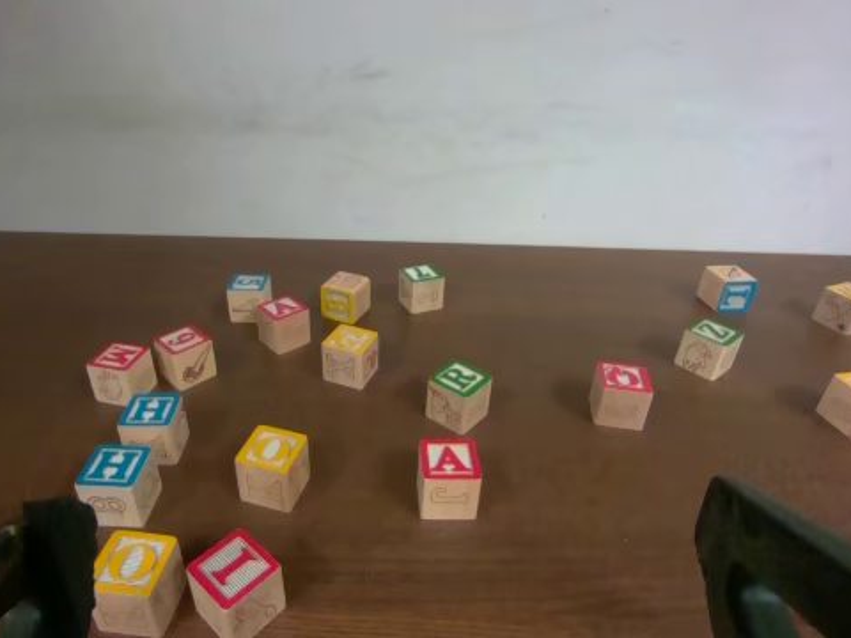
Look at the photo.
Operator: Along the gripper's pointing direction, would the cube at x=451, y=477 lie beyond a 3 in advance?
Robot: Yes
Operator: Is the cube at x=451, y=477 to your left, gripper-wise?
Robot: No
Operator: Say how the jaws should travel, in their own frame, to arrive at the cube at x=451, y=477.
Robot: Right 1.5 in, then down 5.0 in, then forward 6.2 in
